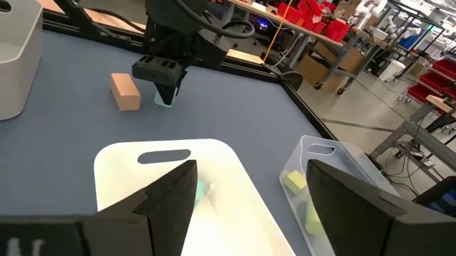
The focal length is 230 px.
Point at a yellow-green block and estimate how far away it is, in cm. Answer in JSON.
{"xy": [295, 181], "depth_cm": 33.1}
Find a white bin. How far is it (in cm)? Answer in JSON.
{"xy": [396, 67], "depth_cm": 458.0}
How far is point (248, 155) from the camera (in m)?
0.392
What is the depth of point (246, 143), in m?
0.415
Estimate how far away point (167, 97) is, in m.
0.386
